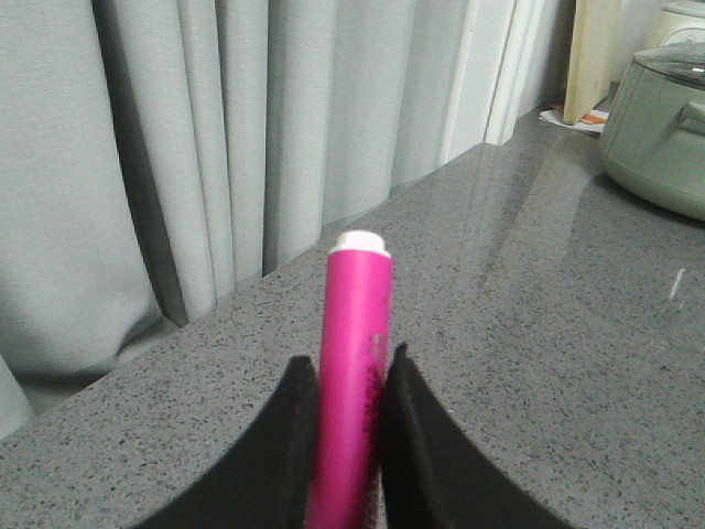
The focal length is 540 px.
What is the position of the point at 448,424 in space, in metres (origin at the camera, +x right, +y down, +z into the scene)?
(0.015, 0.029, 0.086)

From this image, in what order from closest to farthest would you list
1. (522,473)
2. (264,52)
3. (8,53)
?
(8,53) → (522,473) → (264,52)

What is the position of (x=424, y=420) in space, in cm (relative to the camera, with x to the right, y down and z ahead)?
(1.1, 2.8, 8.7)

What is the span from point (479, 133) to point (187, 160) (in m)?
0.468

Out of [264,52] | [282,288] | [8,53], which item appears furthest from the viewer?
[282,288]

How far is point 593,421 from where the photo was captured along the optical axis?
312mm

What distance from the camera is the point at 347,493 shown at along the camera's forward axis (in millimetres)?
97

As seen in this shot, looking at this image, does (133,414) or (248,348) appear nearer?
(133,414)

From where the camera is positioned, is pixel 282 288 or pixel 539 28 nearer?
pixel 282 288

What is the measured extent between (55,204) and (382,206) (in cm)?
30.9

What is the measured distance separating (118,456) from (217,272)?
0.486ft

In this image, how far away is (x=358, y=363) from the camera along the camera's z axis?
0.349ft

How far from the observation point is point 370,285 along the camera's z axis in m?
0.113

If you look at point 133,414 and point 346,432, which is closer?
point 346,432

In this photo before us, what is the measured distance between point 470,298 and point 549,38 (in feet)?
1.722

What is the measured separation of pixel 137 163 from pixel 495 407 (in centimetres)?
25.8

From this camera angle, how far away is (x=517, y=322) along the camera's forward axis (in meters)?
0.388

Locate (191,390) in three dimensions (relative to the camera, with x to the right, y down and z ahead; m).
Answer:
(-0.092, 0.084, 0.309)

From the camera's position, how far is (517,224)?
1.714ft

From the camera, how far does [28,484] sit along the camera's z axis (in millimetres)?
252

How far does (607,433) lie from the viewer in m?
0.306

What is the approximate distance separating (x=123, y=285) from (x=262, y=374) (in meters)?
0.109

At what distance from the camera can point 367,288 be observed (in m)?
0.113
